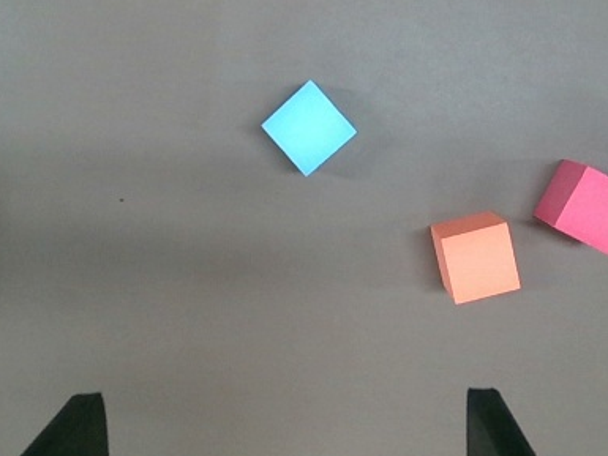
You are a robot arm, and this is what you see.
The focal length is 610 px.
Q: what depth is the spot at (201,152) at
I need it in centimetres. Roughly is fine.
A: 59 centimeters.
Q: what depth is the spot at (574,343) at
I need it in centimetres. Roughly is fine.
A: 61 centimeters.
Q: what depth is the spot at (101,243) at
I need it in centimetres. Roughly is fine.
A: 61 centimeters.
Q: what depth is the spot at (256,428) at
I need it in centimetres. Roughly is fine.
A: 64 centimeters.
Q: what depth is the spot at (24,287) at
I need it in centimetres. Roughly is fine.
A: 62 centimeters.
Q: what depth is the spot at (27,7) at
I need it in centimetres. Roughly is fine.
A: 56 centimeters.
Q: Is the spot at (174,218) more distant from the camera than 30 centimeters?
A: Yes
